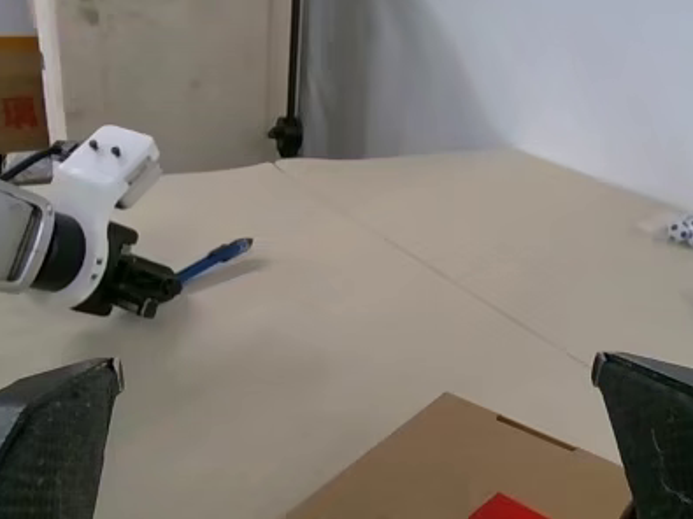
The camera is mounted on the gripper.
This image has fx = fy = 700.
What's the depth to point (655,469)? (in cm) 8.5 cm
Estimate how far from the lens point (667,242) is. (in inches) 28.2 in
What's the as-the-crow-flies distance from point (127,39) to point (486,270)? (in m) 0.680 m
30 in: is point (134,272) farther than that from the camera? no
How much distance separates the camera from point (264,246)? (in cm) 62.0 cm
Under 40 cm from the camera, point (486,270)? no
